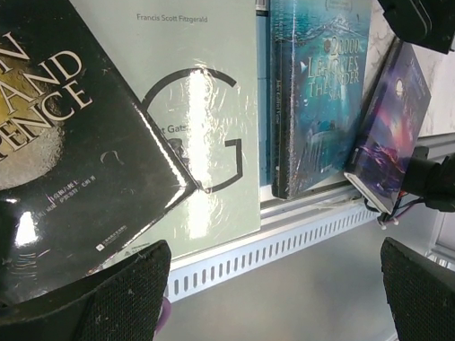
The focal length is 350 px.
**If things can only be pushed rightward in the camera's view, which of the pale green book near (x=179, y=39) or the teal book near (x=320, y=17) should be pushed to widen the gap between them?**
the teal book

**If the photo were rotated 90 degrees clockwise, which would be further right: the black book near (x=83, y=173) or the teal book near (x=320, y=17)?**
the teal book

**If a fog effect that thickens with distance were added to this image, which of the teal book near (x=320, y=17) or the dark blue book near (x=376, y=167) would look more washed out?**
the dark blue book

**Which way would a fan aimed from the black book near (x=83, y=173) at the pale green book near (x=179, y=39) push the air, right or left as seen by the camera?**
right

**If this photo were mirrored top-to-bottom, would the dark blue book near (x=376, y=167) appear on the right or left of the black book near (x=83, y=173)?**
right

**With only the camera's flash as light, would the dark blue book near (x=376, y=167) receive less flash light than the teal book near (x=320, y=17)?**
yes

